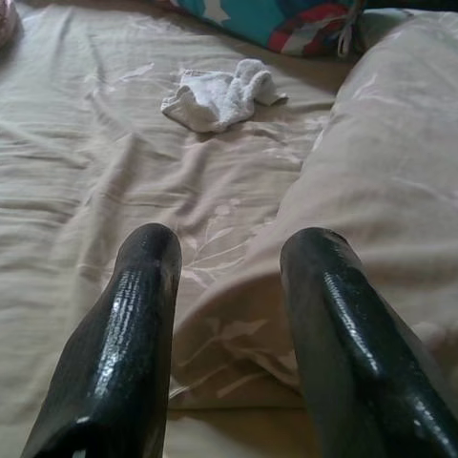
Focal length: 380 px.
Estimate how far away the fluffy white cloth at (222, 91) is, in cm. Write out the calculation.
Real size ≈ 14.2 cm
Endpoints: (170, 118), (267, 69)
Size in the image = √((267 − 170)² + (118 − 69)²) = 109 px
Depth = focal length × real size / size in the image = 380 × 14.2 / 109 = 49.5 cm
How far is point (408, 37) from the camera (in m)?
0.45
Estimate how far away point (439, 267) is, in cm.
20.5
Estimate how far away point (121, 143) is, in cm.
43.8
